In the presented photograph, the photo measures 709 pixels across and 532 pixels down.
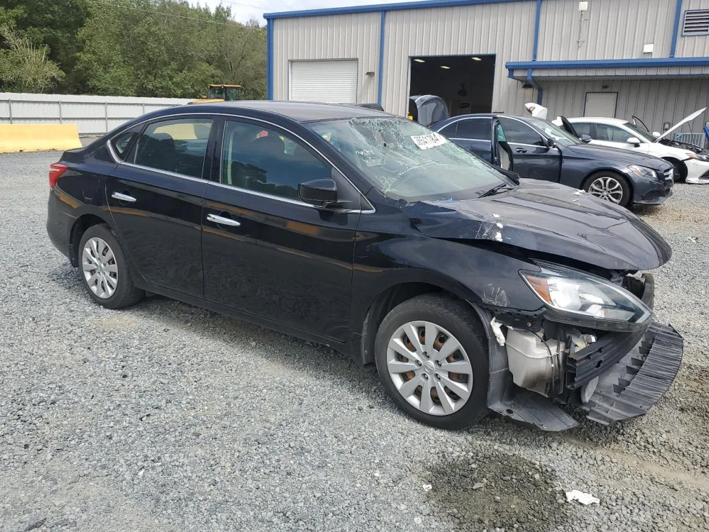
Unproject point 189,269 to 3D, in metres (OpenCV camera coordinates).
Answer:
(-1.16, 0.02, 4.32)

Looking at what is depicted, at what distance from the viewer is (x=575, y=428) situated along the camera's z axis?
3.43 metres

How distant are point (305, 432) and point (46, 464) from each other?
4.17ft

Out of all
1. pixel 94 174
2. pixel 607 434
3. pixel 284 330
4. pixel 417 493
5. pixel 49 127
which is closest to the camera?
pixel 417 493

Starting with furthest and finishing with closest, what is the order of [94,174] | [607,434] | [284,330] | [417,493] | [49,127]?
[49,127] → [94,174] → [284,330] → [607,434] → [417,493]

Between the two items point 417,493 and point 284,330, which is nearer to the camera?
point 417,493

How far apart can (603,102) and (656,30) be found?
271 cm

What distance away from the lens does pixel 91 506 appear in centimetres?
271

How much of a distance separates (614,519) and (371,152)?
2412 mm

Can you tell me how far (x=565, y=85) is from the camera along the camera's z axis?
21450mm

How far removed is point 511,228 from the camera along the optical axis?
10.4 ft

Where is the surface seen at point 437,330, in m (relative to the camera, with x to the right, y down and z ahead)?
(0.44, 0.34, 3.25)

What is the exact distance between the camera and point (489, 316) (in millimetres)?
3113

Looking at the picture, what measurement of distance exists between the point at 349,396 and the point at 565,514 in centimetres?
144

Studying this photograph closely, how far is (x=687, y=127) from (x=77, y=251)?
67.7ft

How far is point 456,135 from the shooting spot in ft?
34.7

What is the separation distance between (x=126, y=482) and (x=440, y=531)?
1.45 metres

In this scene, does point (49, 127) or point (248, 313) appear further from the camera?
point (49, 127)

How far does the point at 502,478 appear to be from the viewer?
2969 millimetres

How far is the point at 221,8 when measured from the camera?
229ft

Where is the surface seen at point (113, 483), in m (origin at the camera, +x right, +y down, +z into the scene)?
(-1.12, 1.01, 2.87)

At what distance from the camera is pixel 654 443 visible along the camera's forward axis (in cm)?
326

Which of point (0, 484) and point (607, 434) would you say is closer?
point (0, 484)
